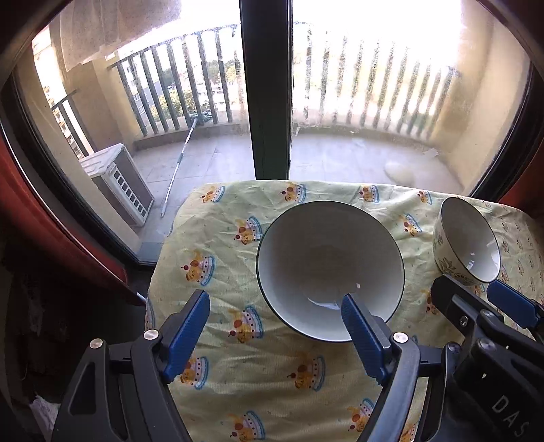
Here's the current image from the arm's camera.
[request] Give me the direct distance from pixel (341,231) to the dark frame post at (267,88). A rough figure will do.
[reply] 272 mm
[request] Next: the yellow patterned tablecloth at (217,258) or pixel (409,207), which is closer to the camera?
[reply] the yellow patterned tablecloth at (217,258)
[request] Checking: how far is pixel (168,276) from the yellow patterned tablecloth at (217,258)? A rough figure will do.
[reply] 62 mm
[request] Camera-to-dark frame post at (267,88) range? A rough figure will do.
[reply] 288 mm
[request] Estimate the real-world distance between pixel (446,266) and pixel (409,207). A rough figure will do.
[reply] 124 mm
